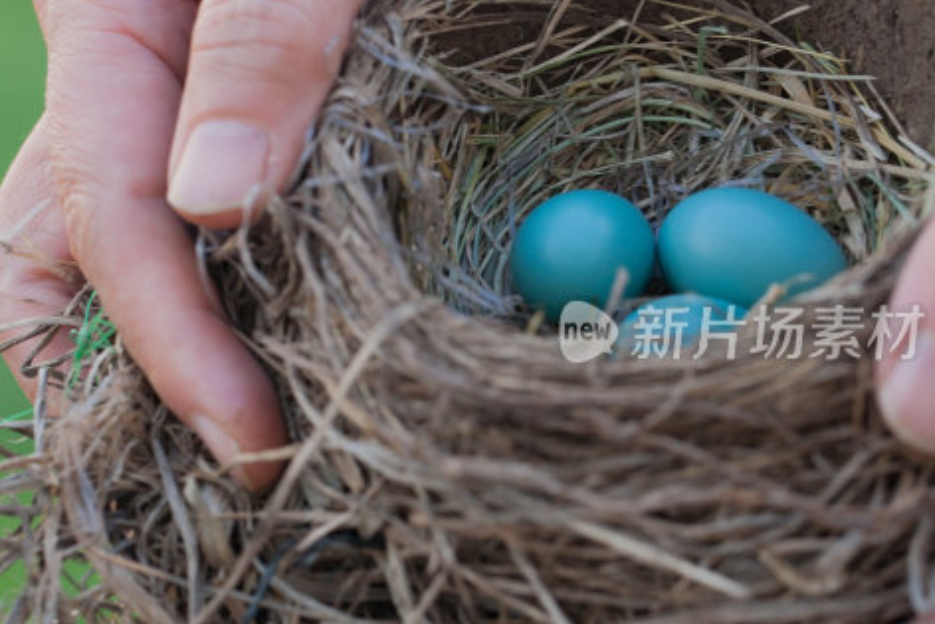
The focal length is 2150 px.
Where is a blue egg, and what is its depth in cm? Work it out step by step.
Pixel: (743, 246)
Opposite edges: (658, 238), (842, 254)
Span in pixels = sqrt((842 - 658)^2 + (254 - 238)^2) = 185 px
Physical span: about 2.8 cm
Distance from the camera = focal length * physical span / span in pixels = 2150 * 2.8 / 185 = 32.5 cm
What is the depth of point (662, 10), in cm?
34.7
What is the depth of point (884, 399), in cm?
25.9
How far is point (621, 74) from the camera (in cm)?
34.9
